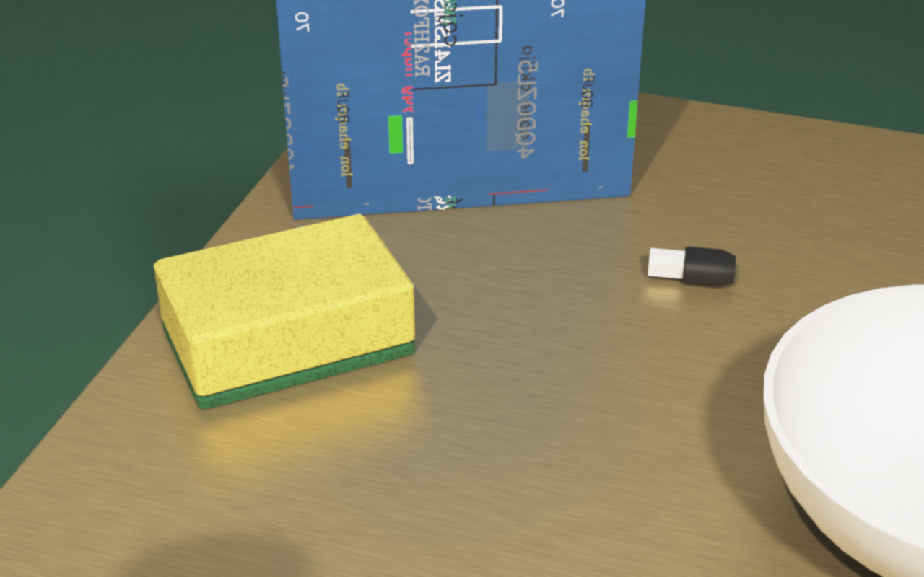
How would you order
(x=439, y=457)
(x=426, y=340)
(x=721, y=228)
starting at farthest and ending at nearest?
(x=721, y=228) → (x=426, y=340) → (x=439, y=457)

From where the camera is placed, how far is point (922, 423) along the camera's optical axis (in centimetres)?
54.8

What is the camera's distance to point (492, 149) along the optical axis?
2.187 ft

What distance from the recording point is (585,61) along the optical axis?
0.647 meters

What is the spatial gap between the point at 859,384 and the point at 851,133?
0.757ft

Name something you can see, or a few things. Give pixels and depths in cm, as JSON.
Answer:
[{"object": "plug", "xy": [694, 265], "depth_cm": 62.6}]

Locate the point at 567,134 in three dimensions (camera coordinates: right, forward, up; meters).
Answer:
(0.048, 0.667, 0.070)

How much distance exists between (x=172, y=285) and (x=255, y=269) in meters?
0.033

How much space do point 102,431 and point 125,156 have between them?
1.498m

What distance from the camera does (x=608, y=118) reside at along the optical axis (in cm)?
66.5

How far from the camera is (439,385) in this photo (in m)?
0.577

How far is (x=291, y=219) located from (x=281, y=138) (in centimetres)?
138.3

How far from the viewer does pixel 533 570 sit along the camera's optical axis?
497mm

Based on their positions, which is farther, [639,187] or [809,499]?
[639,187]

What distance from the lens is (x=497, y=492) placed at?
527mm

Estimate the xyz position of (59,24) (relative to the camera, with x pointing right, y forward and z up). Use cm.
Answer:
(-64.3, 233.6, 42.2)

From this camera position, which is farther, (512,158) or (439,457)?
(512,158)

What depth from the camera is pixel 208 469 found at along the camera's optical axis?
0.538m
